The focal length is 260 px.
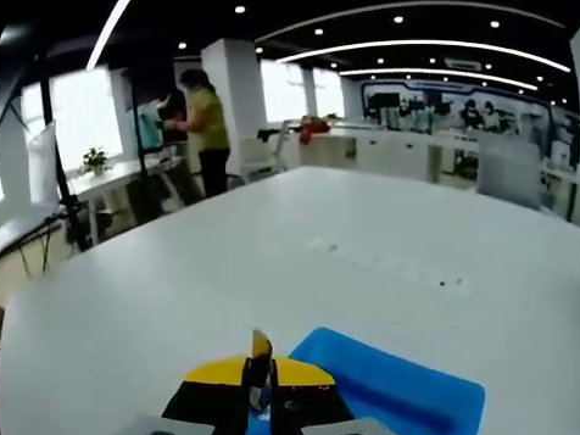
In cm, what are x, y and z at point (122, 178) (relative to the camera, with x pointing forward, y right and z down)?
(170.6, -129.6, -32.7)

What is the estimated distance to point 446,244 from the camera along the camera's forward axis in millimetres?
430

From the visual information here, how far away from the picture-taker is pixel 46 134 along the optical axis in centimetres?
44.4

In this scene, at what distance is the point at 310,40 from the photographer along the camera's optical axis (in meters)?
4.12

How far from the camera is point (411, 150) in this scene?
7.402ft

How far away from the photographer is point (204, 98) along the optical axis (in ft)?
5.78

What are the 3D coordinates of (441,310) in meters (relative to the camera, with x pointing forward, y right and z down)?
(0.280, 0.201, 0.115)

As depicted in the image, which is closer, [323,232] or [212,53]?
[323,232]

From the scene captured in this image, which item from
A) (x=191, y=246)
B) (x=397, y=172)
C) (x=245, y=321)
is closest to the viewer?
(x=245, y=321)

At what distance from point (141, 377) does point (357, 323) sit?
0.830 ft

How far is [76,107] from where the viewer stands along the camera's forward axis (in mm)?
2881

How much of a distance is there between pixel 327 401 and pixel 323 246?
395 mm

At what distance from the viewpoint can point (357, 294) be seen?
331mm

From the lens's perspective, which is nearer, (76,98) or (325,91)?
(76,98)

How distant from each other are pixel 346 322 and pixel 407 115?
5435mm

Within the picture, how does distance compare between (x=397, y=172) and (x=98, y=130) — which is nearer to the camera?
(x=397, y=172)

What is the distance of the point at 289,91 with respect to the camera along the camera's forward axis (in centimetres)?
519.2

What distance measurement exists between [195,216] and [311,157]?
2706mm

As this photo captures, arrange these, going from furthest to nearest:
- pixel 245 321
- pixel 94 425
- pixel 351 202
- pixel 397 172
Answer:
pixel 397 172, pixel 351 202, pixel 245 321, pixel 94 425

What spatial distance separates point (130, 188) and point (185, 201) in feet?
2.18

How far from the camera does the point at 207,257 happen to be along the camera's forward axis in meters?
0.44

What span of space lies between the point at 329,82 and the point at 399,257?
601.9 centimetres

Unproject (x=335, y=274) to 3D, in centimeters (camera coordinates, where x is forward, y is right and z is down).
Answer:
(37.6, 6.9, 8.4)
